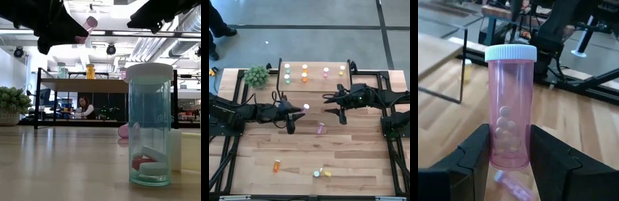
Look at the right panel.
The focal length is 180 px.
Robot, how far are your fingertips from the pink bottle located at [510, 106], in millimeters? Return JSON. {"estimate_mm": 25}
